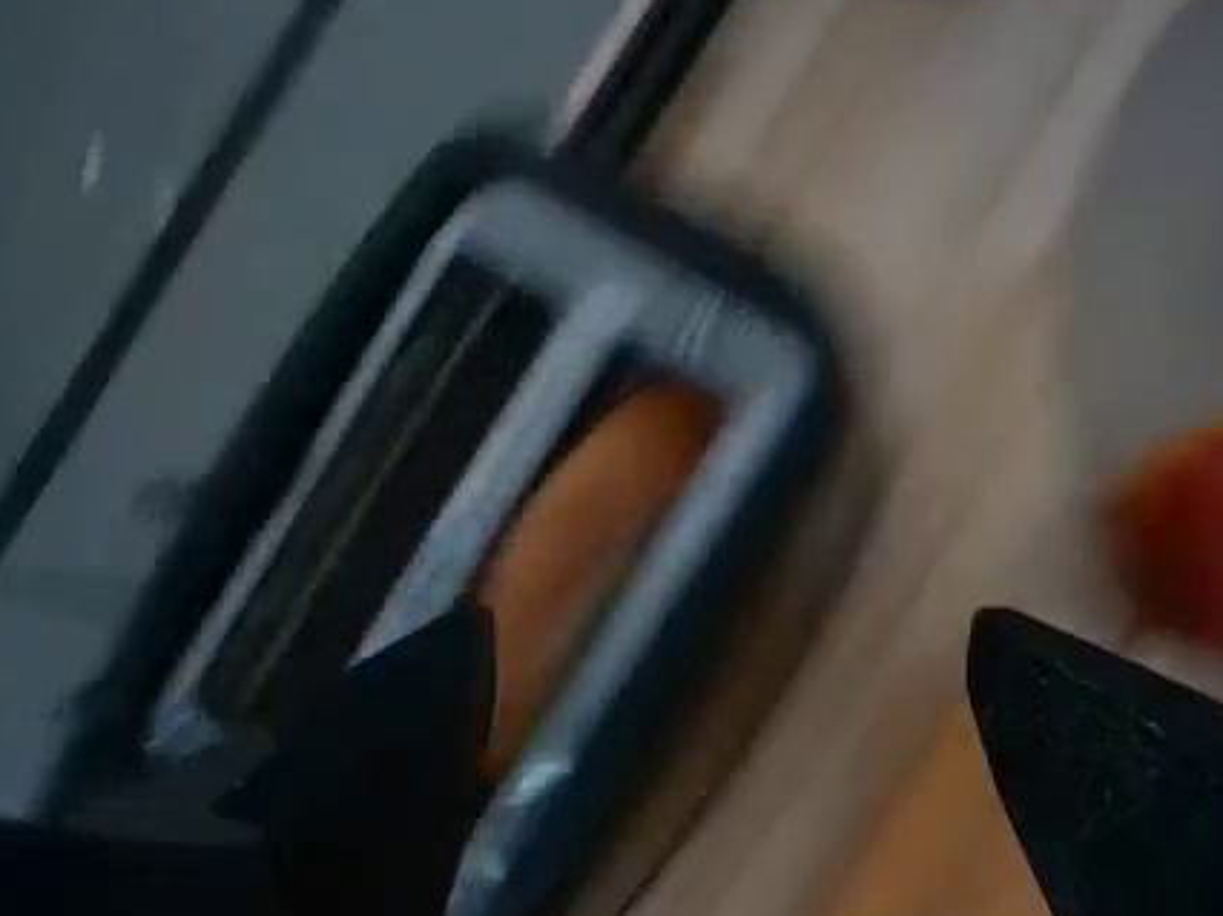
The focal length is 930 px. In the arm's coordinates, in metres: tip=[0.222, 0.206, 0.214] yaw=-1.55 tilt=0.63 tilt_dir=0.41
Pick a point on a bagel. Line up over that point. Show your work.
Bagel: pixel (589, 529)
Going straight down, the gripper lands at: (872, 687)
Gap right in the image ≈ -0.042 m
Gap up in the image ≈ 0.028 m
Image right, in the arm's axes = (cos(yaw), sin(yaw)) = (cos(-1.55), sin(-1.55)) = (0.021, -1.000)
Image up, in the arm's axes = (-sin(yaw), cos(yaw)) = (1.000, 0.021)
Move = gap right · image right + gap up · image up = -0.042 · (0.021, -1.000) + 0.028 · (1.000, 0.021) = (0.027, 0.043) m
Target = tip + move = (0.222, 0.206) + (0.027, 0.043) = (0.249, 0.249) m
Distance to move = √(0.027² + 0.043²) = 0.051 m
Already lined up (within 0.02 m)? 0.051 ≥ 0.02, so no
